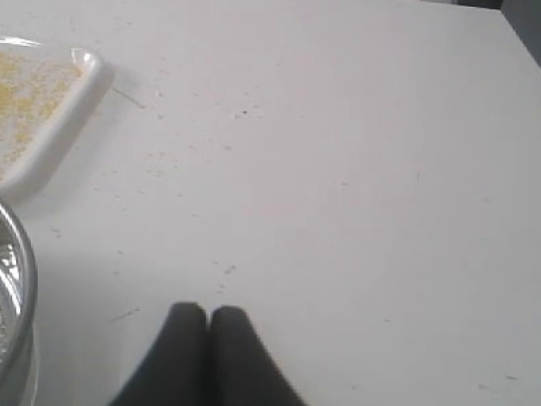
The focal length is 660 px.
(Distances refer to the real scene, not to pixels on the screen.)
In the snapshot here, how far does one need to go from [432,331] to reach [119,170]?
0.717 ft

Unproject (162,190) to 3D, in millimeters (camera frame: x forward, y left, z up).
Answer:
(427, 70, 8)

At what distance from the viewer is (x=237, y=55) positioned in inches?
22.59

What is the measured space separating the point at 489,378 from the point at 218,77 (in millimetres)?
311

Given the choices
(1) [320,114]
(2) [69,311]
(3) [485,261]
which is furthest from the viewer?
(1) [320,114]

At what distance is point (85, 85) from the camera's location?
19.20 inches

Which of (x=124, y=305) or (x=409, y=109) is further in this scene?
(x=409, y=109)

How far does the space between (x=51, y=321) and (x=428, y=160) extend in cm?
28.7

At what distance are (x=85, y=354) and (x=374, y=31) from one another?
0.441 metres

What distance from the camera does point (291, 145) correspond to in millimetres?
480

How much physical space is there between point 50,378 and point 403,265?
0.687 feet

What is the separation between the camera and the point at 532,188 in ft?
1.557

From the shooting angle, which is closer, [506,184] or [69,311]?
[69,311]

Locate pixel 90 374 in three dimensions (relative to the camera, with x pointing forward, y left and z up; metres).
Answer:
(0.313, 0.086, -0.082)

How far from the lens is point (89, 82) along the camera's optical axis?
19.42 inches

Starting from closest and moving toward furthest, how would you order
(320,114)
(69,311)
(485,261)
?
(69,311) → (485,261) → (320,114)

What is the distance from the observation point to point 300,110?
51.8 centimetres

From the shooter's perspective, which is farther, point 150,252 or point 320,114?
point 320,114

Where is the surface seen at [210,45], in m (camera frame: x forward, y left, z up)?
(0.583, 0.053, 0.141)

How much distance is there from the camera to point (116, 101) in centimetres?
49.6

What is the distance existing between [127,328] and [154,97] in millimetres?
226

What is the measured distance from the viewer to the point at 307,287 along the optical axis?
37.9 centimetres

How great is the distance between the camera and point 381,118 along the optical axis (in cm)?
52.3
